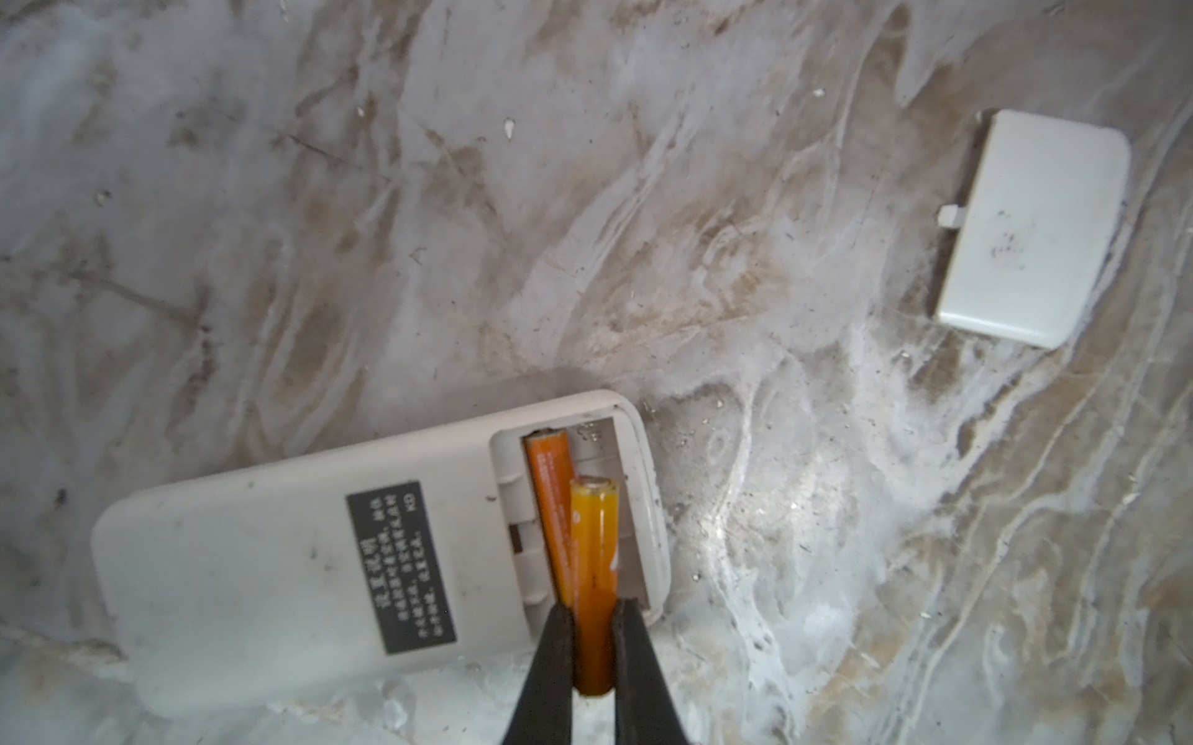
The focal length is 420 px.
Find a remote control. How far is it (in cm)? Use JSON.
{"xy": [291, 560], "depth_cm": 9.6}
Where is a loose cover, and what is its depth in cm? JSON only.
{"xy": [1033, 225], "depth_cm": 10.0}
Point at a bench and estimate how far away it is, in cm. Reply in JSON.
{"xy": [645, 193], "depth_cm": 10.5}
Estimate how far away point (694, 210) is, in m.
0.105
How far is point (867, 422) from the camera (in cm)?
11.1
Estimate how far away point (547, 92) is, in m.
0.102
